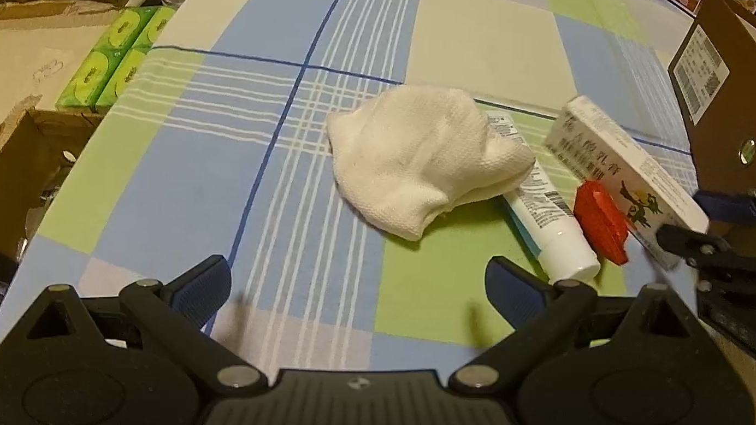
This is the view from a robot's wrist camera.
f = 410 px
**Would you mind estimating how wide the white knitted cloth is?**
3.2 in

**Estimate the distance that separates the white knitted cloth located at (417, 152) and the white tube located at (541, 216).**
2.9 in

